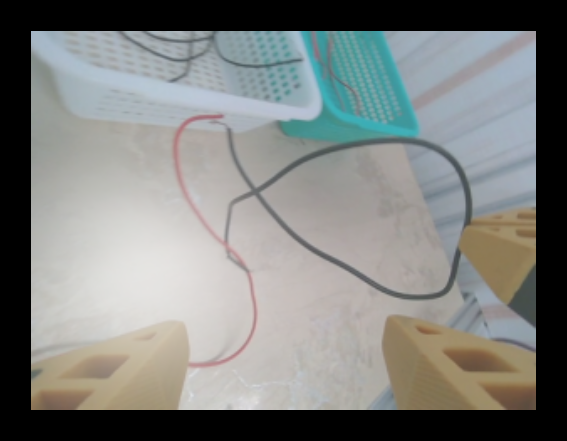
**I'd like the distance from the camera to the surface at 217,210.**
approximately 0.336 meters

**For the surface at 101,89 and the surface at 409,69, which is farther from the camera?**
the surface at 409,69

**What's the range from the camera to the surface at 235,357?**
approximately 0.297 meters

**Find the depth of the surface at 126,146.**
approximately 0.292 meters

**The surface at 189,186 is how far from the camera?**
approximately 0.323 meters

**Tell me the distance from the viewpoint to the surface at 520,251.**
approximately 0.143 meters

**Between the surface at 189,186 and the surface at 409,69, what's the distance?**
approximately 0.689 meters

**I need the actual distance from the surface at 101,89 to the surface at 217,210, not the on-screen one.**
approximately 0.158 meters

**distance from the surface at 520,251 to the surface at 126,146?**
approximately 0.311 meters

